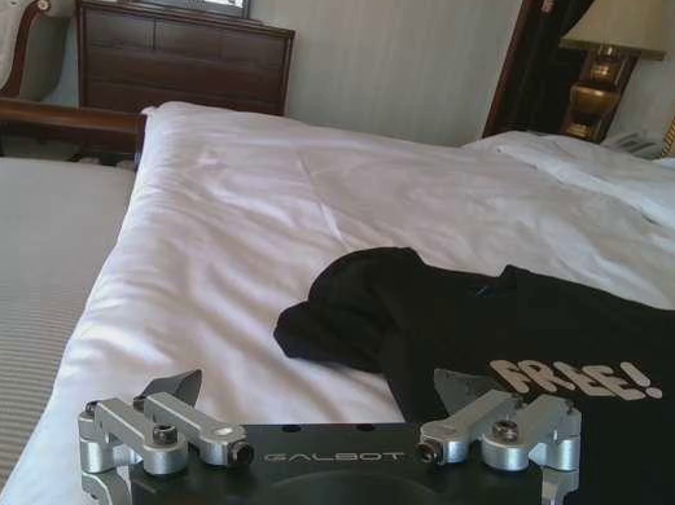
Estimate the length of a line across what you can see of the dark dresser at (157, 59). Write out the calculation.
Actual size ≈ 113.3 cm
Edges: (79, 53), (288, 70)
Size in the image = √((288 − 79)² + (70 − 53)²) = 210 px
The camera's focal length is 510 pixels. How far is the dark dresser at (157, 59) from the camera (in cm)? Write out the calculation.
Distance = focal length × actual size ÷ size in the image = 510 × 113.3 ÷ 210 = 275.2 cm
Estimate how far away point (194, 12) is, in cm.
280.4
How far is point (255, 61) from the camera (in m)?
2.856
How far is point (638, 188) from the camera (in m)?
1.214
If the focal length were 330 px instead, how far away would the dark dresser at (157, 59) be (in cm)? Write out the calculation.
Distance = focal length × actual size ÷ size in the image = 330 × 113.3 ÷ 210 = 178.0 cm
